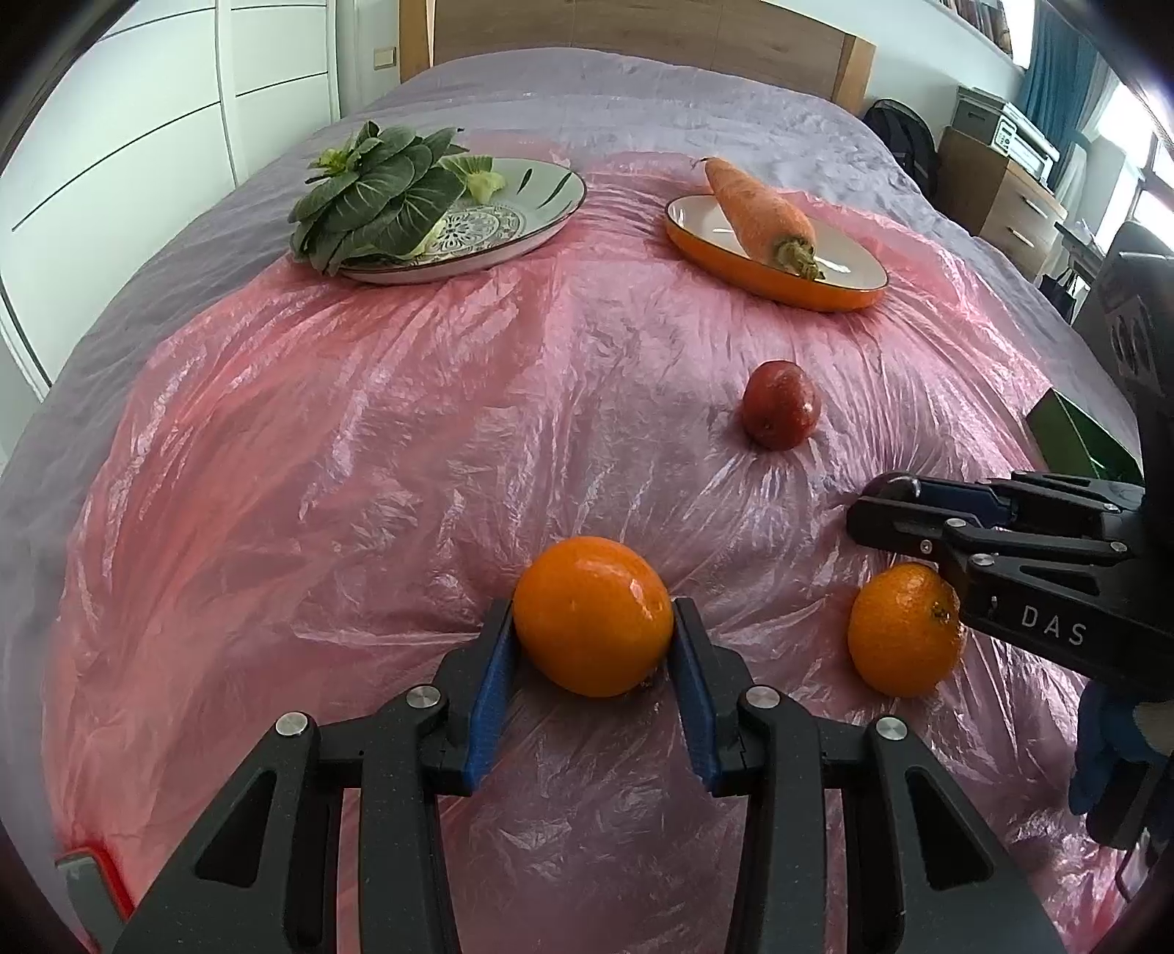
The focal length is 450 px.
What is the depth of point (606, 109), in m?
0.560
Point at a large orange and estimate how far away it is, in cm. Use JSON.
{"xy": [593, 616], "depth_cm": 9.8}
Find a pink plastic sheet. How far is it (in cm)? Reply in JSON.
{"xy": [367, 439], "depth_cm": 13.7}
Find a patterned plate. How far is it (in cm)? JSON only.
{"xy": [514, 227], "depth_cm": 27.7}
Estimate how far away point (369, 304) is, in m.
0.190
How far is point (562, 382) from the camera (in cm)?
16.3
